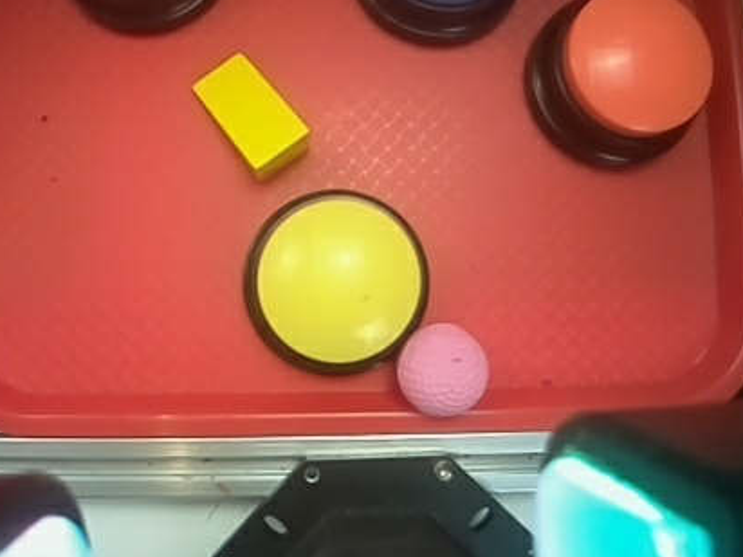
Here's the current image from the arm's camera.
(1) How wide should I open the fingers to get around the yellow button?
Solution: approx. 8.0 cm
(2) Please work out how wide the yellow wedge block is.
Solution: approx. 3.1 cm
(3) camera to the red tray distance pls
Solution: approx. 28.8 cm
